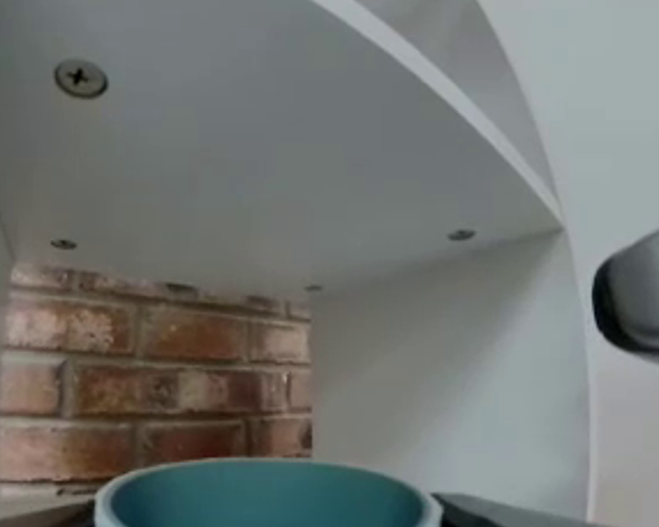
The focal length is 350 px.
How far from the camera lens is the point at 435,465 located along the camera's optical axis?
0.706 feet

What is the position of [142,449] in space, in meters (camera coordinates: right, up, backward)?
(-0.179, -0.176, -0.273)

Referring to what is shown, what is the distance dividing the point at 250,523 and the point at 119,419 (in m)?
0.259

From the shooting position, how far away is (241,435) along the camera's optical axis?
0.343 metres

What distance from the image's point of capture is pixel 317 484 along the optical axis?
0.089 meters

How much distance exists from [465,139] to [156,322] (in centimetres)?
31.1

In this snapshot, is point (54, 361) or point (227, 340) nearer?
point (54, 361)

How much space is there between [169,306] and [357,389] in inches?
8.09

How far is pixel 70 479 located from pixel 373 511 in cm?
30.7

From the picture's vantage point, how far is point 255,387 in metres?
0.372

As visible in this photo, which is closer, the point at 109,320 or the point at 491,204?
the point at 491,204

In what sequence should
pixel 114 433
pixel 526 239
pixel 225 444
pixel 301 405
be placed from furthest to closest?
pixel 301 405 > pixel 225 444 > pixel 114 433 > pixel 526 239

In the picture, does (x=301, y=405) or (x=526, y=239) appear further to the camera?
(x=301, y=405)

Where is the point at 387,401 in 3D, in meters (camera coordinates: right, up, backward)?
(0.047, -0.104, -0.255)

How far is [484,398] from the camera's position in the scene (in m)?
0.206

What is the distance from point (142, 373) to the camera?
29.4cm

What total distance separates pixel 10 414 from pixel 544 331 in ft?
1.329

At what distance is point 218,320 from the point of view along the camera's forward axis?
0.365 metres

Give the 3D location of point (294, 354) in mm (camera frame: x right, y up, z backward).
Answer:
(-42, -113, -421)

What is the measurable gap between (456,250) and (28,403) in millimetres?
360

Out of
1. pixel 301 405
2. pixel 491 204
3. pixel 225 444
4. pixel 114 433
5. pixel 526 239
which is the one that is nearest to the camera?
pixel 491 204

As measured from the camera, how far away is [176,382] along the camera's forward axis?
31.5 centimetres

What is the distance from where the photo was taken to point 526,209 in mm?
174
